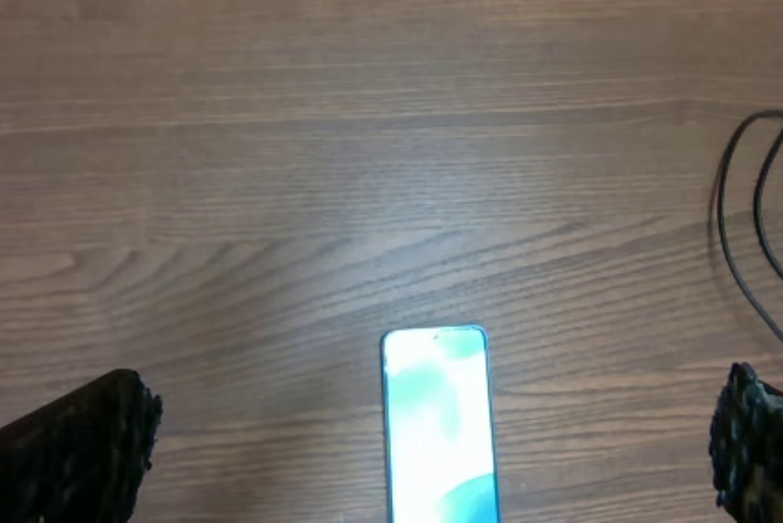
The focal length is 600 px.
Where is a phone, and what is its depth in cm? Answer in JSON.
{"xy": [437, 406], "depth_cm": 42.3}
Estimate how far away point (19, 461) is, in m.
0.068
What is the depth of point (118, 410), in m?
0.087
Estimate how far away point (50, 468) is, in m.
0.073
